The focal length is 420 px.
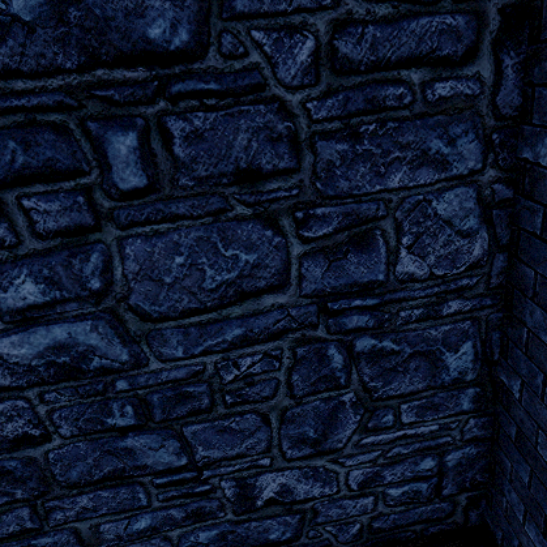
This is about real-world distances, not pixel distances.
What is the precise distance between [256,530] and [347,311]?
1.98 metres

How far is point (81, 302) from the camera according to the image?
7.83 feet

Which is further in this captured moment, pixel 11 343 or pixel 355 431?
pixel 355 431

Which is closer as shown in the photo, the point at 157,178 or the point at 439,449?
the point at 157,178

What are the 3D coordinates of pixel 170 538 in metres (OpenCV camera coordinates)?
(-0.74, 1.94, 3.26)

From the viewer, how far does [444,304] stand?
251 centimetres

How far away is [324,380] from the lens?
2.71 m

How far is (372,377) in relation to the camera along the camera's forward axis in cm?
272

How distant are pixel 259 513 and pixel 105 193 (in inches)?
99.8

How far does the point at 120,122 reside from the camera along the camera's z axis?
199 centimetres

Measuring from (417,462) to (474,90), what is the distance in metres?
2.59

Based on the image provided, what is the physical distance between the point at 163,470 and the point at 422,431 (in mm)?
1809

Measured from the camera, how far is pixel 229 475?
9.92 ft

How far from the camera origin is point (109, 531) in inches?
125

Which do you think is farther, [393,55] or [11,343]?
[11,343]

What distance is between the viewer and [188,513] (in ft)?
10.4

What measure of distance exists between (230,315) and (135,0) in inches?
62.5

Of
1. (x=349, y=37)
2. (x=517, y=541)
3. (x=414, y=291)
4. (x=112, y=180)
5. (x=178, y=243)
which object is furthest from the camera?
(x=517, y=541)

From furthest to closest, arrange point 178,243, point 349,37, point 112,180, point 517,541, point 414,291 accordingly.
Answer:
point 517,541
point 414,291
point 178,243
point 112,180
point 349,37

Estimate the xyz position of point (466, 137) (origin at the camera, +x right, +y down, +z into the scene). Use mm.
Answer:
(1019, -715, 2072)

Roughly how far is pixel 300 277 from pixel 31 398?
1736mm

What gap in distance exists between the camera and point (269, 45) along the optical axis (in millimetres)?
1866

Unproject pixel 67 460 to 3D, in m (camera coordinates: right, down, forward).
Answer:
(-1.29, 1.18, 2.87)
